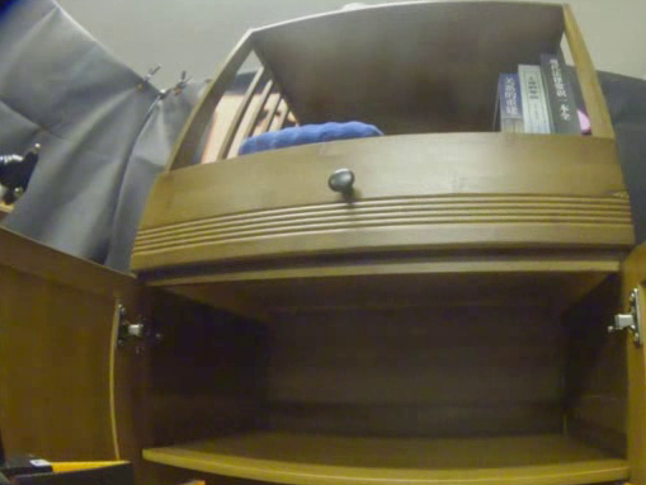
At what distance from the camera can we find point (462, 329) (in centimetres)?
64.5

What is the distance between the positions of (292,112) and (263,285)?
1.952 ft

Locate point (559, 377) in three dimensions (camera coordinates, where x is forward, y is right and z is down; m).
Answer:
(0.557, 0.388, 0.256)

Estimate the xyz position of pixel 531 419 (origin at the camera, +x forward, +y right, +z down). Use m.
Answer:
(0.549, 0.333, 0.337)

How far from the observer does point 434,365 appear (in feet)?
2.093

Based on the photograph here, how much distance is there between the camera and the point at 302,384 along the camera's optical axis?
69.6 cm

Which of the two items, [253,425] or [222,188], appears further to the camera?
[253,425]

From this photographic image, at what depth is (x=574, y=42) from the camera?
1.530ft

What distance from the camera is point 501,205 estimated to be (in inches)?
13.55

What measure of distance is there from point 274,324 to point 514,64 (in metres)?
0.713

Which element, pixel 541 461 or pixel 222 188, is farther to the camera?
pixel 222 188

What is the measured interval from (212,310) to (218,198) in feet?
0.754

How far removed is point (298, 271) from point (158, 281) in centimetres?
19.2

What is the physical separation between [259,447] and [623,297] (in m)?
0.485

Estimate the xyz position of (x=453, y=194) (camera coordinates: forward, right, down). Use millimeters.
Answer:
(365, 118, -52)

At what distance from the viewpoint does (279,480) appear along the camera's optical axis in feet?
1.126

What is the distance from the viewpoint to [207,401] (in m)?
0.551

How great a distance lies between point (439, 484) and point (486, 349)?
38.4cm

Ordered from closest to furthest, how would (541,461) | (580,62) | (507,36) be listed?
(541,461) → (580,62) → (507,36)

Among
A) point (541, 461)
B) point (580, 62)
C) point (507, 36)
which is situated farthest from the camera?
point (507, 36)

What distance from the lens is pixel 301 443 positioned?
1.719ft

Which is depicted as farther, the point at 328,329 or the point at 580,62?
the point at 328,329

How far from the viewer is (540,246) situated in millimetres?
318
